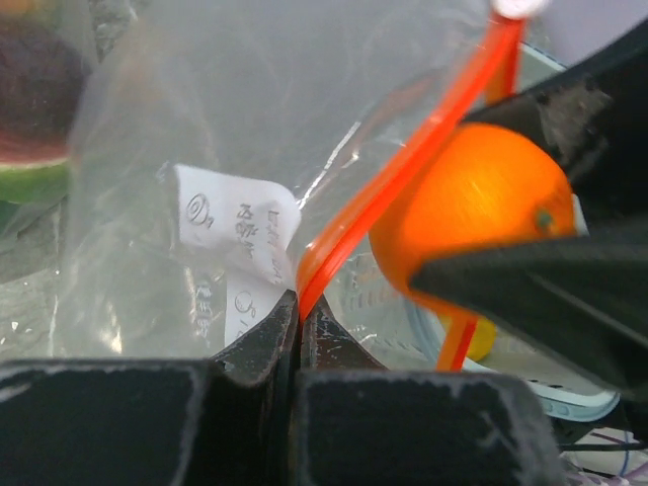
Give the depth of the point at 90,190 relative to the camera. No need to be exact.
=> 34 centimeters
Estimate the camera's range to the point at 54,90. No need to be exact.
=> 26 centimeters
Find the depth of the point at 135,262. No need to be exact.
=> 34 centimeters
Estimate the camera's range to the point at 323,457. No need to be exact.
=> 3 centimeters
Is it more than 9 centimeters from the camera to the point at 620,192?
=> yep
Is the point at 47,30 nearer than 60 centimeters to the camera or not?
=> yep
